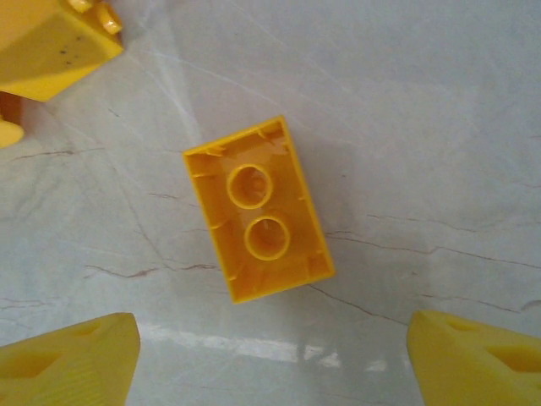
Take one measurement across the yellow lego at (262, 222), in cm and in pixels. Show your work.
True size ≈ 4.7 cm
Opposite edges: (233, 134), (285, 289)
Apparent size = √((285 − 233)² + (289 − 134)²) = 163 px
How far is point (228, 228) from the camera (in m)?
0.109
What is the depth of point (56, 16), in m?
0.089
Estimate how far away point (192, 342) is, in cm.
12.6
